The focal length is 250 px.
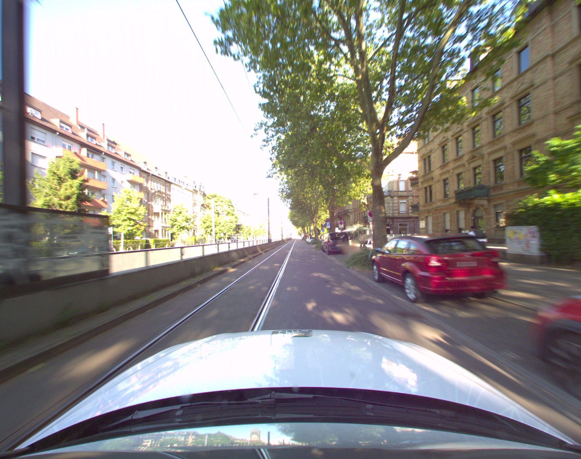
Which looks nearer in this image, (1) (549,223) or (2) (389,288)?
(2) (389,288)

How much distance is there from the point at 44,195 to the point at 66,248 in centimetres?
3766

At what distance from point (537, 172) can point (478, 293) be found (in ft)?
23.4

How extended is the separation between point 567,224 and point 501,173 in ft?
45.3

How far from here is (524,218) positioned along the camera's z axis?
10417 mm

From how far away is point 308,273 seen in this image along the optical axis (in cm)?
1132

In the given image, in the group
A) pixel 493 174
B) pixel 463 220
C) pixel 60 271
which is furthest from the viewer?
pixel 463 220

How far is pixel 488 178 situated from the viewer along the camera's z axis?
20.7 meters

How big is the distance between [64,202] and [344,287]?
31.4 m

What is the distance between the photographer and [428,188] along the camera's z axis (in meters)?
30.4

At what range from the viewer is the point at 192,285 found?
855 centimetres

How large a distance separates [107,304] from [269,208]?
102 feet

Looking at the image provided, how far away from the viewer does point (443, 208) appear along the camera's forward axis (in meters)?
27.1

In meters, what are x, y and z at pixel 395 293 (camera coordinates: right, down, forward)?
(3.01, 1.80, 7.14)

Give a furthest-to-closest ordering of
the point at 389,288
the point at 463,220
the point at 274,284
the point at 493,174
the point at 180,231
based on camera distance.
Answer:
1. the point at 180,231
2. the point at 463,220
3. the point at 493,174
4. the point at 274,284
5. the point at 389,288

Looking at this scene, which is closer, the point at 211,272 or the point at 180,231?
the point at 211,272

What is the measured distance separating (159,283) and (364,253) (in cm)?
957

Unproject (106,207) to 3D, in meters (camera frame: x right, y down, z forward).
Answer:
(-29.64, -3.46, 40.32)

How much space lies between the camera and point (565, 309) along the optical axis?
2480 mm

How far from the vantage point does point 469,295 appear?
5364 mm

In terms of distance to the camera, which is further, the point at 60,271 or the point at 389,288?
the point at 389,288

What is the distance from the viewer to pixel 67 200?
26.2 meters

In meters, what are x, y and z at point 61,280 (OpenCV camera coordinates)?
(-3.59, 0.80, 3.89)
